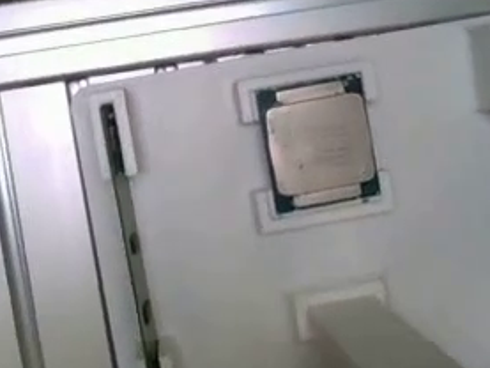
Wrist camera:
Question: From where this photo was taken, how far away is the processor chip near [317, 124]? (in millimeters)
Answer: 289 millimeters.

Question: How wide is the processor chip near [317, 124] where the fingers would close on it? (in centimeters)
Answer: 4.4 centimeters.

